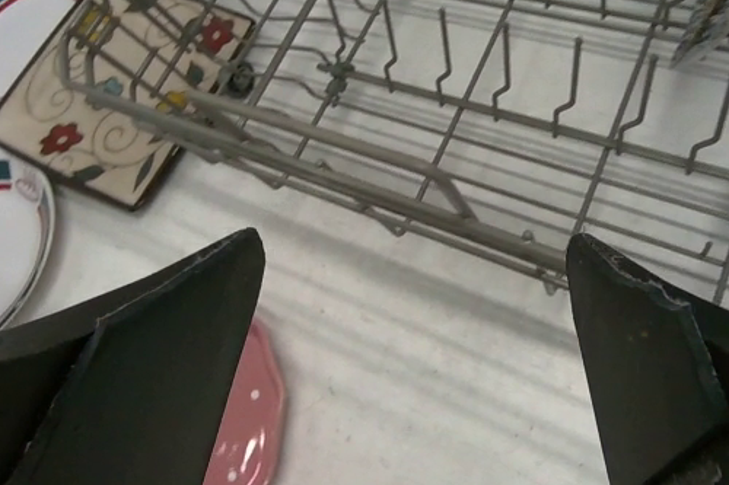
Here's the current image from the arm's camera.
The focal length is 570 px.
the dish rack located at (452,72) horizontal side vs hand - Right
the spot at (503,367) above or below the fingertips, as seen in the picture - Below
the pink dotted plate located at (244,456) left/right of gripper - Left
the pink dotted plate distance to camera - 38.0 cm
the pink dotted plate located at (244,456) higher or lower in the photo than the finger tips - Lower
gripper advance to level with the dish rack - 28.5 cm
